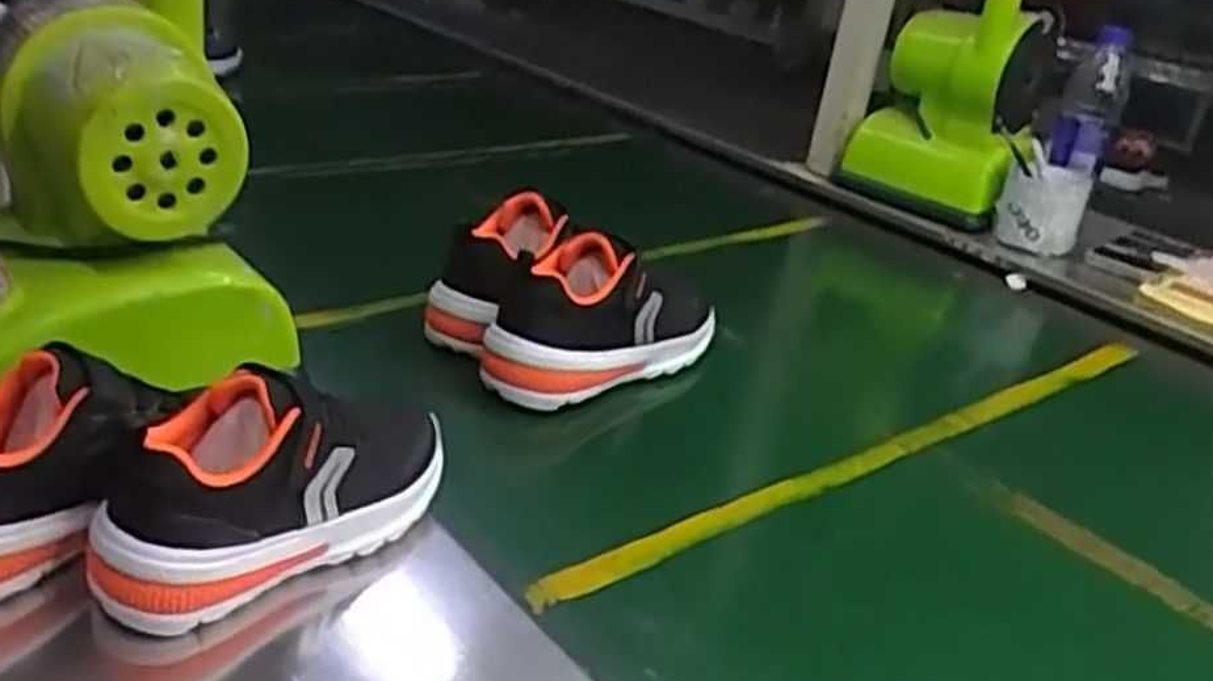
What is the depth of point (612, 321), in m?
0.73
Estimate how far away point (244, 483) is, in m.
0.48
